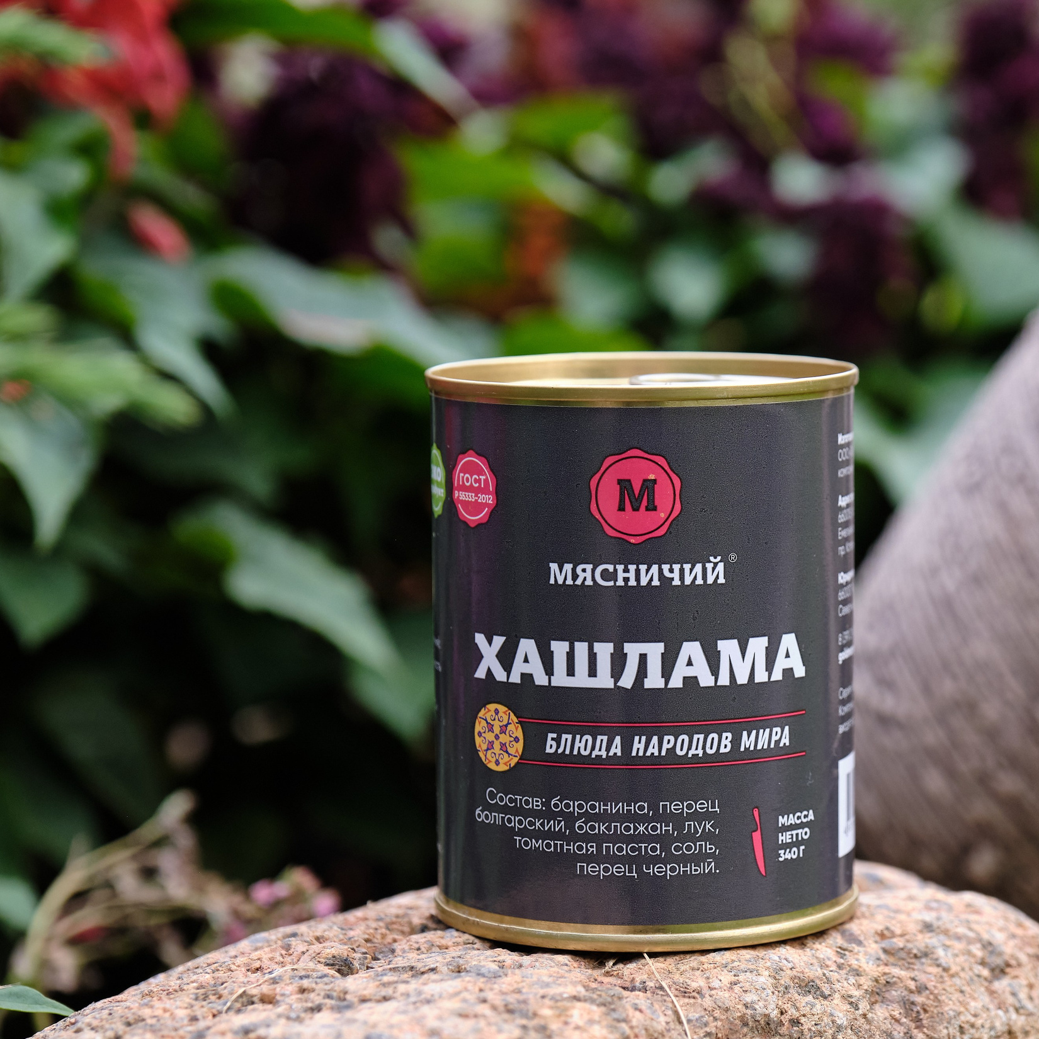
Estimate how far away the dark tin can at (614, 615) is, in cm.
66.4
